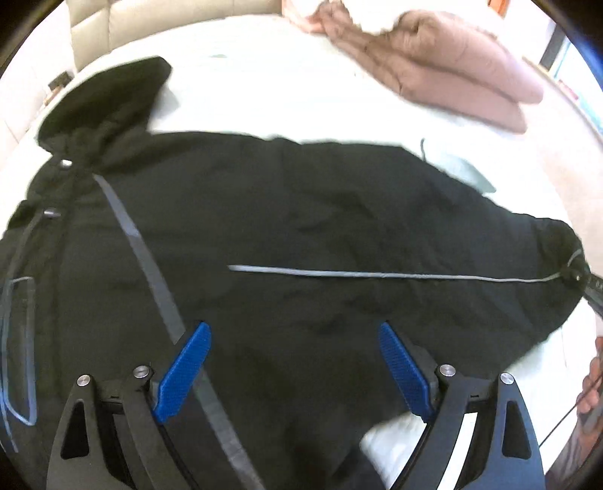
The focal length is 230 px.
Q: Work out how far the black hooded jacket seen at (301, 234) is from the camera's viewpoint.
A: around 16.5 cm
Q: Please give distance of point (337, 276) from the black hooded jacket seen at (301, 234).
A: around 3.9 cm
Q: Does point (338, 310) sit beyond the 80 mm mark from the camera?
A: yep
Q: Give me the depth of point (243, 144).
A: around 20.6 cm
